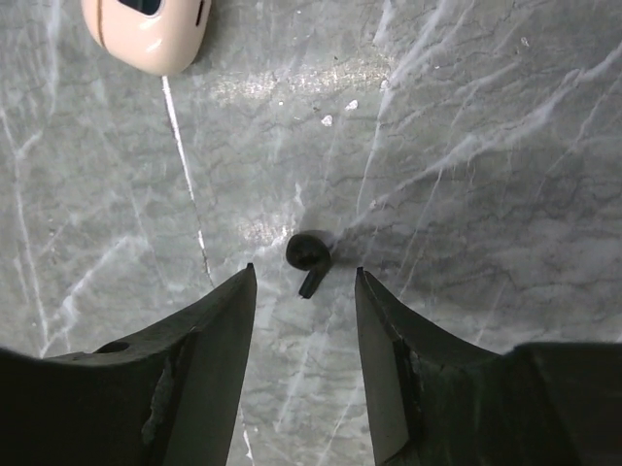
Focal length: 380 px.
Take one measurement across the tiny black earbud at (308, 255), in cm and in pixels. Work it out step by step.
True span ≈ 3.1 cm
Edge pixels: (305, 298), (311, 230)
Span in pixels = √((311 − 305)² + (298 − 230)²) = 68 px
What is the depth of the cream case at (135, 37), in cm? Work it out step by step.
True span ≈ 4.0 cm
Edge pixels: (93, 37), (202, 37)
Span in pixels = 202 − 93 = 109 px
Depth = focal length × true span / span in pixels = 380 × 4.0 / 109 = 13.9 cm
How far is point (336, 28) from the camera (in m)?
0.129
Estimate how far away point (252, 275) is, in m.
0.143
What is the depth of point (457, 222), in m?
0.139
